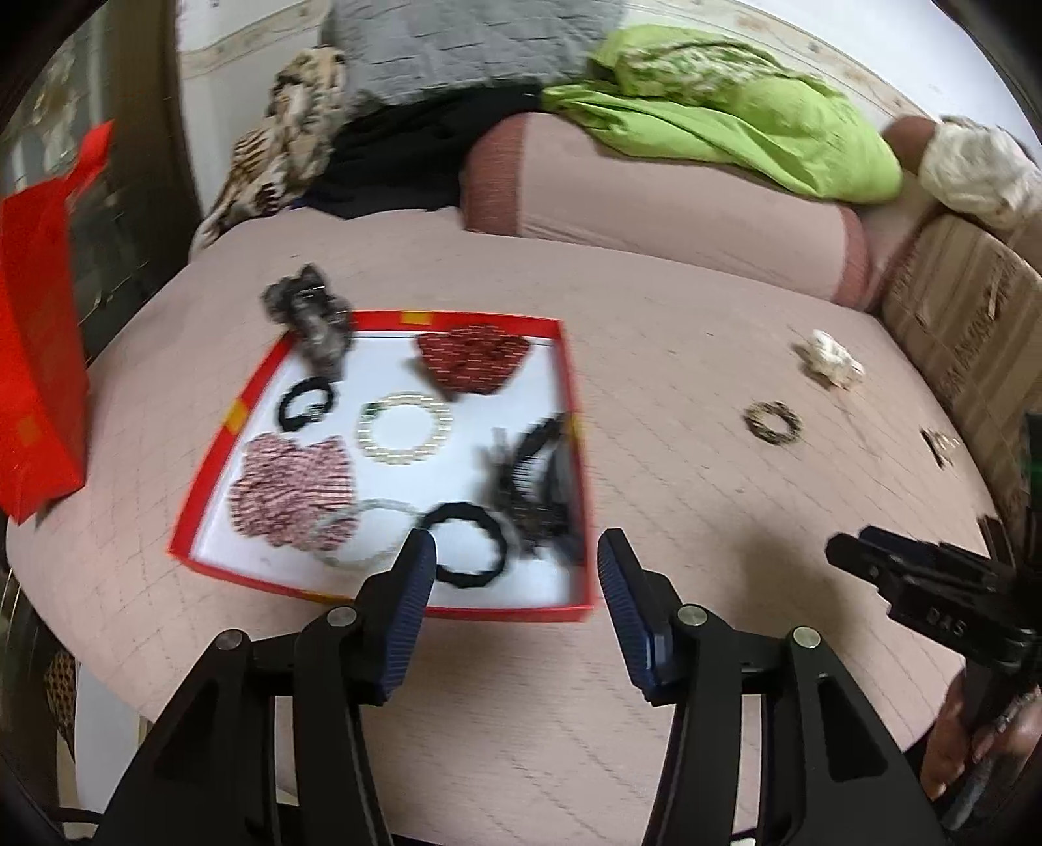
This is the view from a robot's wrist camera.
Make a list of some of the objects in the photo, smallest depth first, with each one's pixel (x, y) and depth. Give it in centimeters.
red plaid scrunchie: [284, 487], 21.5 cm
black hair tie: [466, 511], 24.3 cm
black hair tie: [315, 412], 28.6 cm
pearl bracelet: [441, 412], 30.3 cm
red plaid scrunchie: [479, 359], 30.9 cm
brown beaded bracelet: [753, 415], 33.9 cm
red and white box: [383, 359], 34.2 cm

